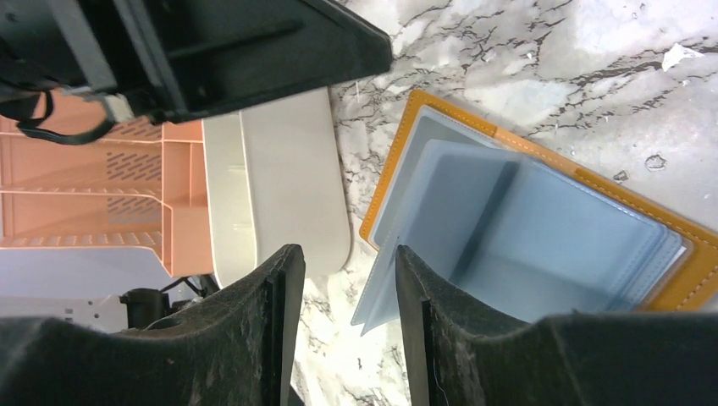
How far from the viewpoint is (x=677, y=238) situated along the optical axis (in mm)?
126

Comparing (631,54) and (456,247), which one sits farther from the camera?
(456,247)

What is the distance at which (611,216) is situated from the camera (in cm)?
14.0

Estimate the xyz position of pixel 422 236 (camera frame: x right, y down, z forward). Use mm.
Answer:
(28, 14, 166)

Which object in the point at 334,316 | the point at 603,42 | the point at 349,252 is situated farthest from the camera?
the point at 334,316

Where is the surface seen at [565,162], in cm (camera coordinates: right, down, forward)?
(8.8, -1.8, 15.7)

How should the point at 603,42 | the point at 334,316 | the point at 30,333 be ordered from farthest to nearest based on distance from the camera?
the point at 334,316 > the point at 603,42 > the point at 30,333

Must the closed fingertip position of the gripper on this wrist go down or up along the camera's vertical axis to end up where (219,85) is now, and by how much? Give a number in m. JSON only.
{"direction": "up", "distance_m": 0.066}

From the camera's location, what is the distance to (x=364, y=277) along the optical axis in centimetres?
27.7

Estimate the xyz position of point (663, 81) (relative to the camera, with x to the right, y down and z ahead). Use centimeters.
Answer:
(11.0, -4.5, 13.2)

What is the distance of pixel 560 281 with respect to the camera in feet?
0.51

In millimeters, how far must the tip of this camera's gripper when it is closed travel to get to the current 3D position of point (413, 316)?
56

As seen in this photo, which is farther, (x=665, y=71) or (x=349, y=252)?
(x=349, y=252)

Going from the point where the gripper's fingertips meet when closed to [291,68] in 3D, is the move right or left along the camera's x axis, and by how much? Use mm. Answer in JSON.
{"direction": "left", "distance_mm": 21}

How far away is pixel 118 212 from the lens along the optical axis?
25.86 inches

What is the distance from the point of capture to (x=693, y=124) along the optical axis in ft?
0.41

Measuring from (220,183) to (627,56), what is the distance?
303 mm

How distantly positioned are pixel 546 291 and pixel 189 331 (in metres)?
0.15

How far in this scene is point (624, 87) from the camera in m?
0.14

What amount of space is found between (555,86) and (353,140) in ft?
0.50

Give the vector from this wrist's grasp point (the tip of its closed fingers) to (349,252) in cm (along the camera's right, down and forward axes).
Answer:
(-0.4, 1.8, 13.9)

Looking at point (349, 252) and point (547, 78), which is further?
point (349, 252)

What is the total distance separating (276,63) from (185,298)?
1.746 ft

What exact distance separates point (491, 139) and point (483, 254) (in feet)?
0.19

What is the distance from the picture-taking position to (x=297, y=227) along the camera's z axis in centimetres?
25.7

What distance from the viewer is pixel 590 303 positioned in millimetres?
144

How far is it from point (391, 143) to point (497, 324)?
0.19 meters
